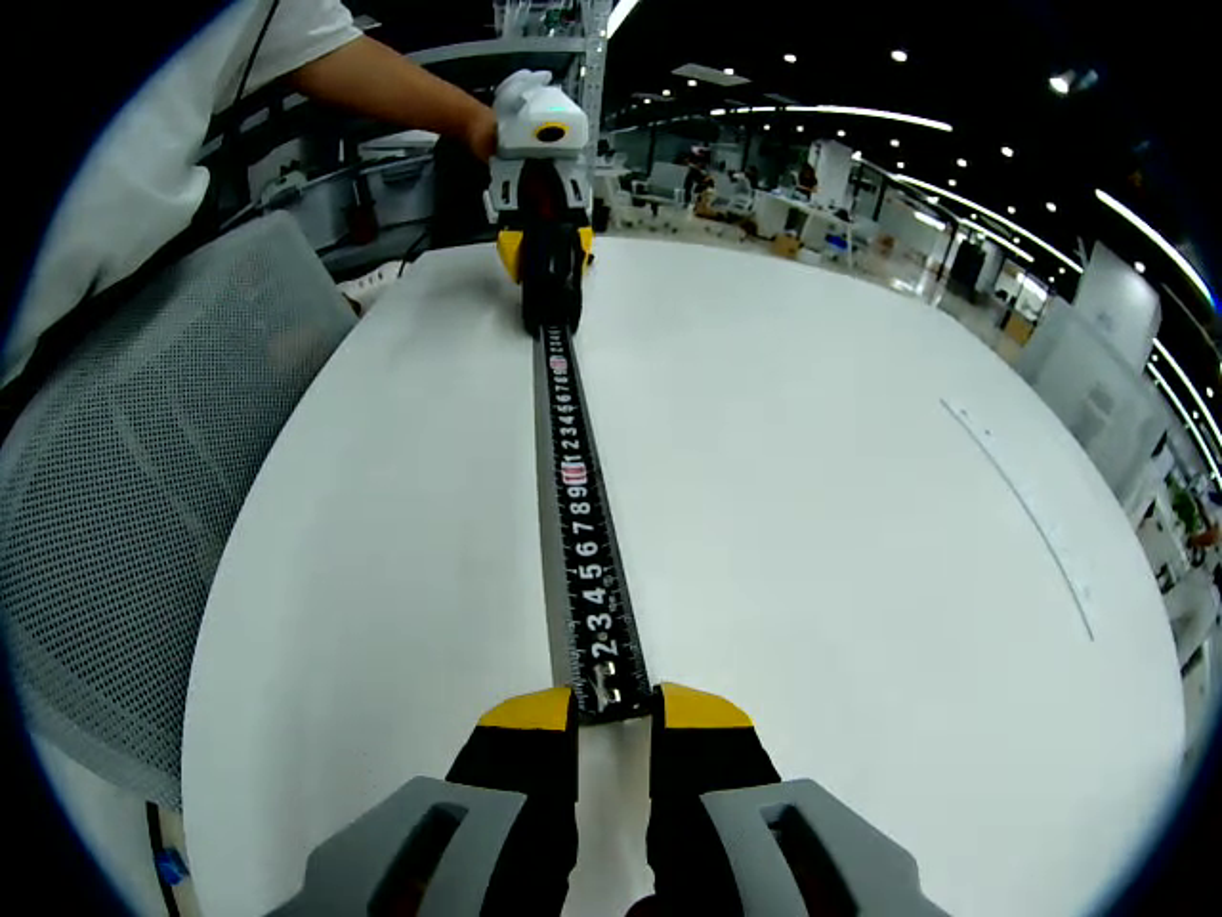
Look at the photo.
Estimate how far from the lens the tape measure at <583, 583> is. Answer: 149 mm
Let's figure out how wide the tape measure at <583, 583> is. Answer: 29 mm
